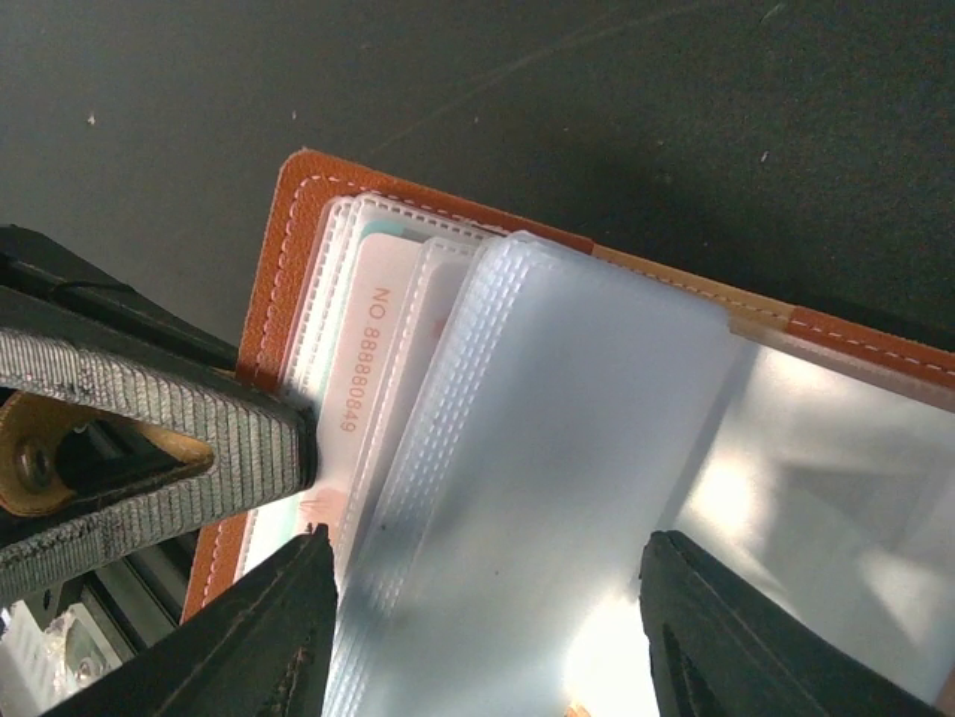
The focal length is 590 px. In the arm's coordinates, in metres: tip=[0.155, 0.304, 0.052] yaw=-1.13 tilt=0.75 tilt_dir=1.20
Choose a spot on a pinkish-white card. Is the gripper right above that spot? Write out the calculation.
Pinkish-white card: pixel (376, 366)
Going straight down, the gripper lands at: (494, 561)
Gap right in the picture ≈ -0.016 m
Gap up in the picture ≈ 0.033 m
Picture right, in the arm's axes = (cos(yaw), sin(yaw)) = (cos(-1.13), sin(-1.13)) = (0.427, -0.904)
Picture up, in the arm's axes = (-sin(yaw), cos(yaw)) = (0.904, 0.427)
Move = gap right × picture right + gap up × picture up = -0.016 × (0.427, -0.904) + 0.033 × (0.904, 0.427) = (0.023, 0.029) m
Target = tip + move = (0.155, 0.304) + (0.023, 0.029) = (0.178, 0.333) m
Length of the move = √(0.023² + 0.029²) = 0.037 m
Lined up (within 0.02 m)? 0.037 ≥ 0.02, so no
